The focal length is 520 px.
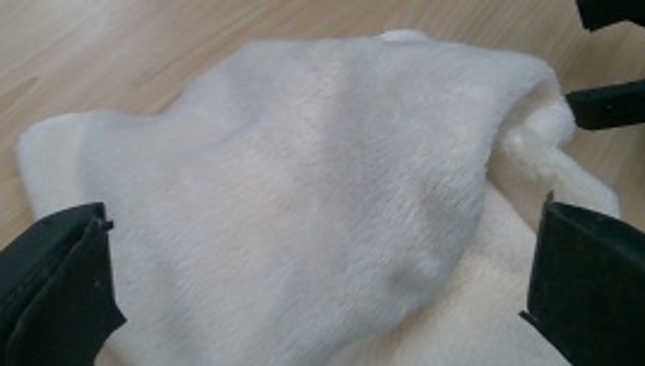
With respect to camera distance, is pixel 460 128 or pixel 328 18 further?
pixel 328 18

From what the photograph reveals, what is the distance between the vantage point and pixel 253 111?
0.825 ft

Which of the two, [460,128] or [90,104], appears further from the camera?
[90,104]

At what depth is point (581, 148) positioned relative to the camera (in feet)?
1.11

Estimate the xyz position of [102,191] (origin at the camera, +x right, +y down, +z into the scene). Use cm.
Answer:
(-10.5, 0.4, 23.8)

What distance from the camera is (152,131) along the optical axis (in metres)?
0.26

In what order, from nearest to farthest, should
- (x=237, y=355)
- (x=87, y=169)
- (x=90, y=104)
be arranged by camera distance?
1. (x=237, y=355)
2. (x=87, y=169)
3. (x=90, y=104)

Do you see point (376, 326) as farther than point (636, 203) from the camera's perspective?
No

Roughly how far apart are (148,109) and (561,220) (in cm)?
27.2

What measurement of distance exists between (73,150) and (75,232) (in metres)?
0.20

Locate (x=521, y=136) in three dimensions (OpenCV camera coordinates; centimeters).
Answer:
(8.5, -2.0, 23.7)

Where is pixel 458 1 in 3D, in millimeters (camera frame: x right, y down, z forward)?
(99, -135, 405)

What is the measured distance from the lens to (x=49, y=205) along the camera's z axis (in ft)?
0.80

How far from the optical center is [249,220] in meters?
0.22

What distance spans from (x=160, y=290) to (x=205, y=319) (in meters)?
0.03

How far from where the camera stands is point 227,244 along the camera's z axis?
0.21 metres

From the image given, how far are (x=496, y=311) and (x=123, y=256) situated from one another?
16.1 centimetres

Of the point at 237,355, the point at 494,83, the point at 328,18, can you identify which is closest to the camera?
the point at 237,355

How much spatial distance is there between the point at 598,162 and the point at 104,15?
33.5 centimetres

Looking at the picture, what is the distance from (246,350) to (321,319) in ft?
0.10

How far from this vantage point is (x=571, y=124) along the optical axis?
0.817ft

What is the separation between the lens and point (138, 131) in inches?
10.20

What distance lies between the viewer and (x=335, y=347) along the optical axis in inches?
7.93
